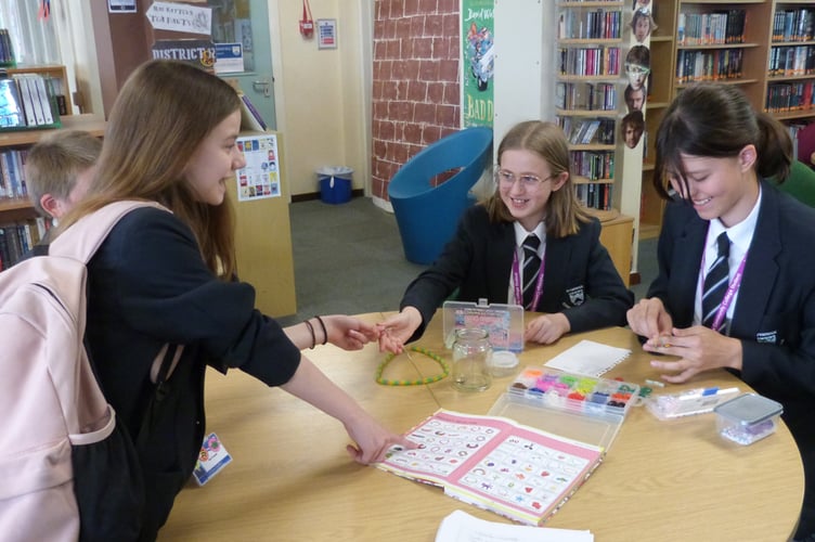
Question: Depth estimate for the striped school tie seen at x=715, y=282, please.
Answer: Close to 248.2 centimeters.

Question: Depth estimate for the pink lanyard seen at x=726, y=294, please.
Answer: Close to 245.4 centimeters.

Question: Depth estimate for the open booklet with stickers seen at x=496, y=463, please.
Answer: Close to 202.7 centimeters.

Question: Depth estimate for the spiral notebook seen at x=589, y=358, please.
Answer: Close to 246.1 centimeters.

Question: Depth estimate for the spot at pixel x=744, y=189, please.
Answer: Close to 241.4 centimeters.

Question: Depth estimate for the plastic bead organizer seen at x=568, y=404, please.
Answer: Close to 223.1 centimeters.

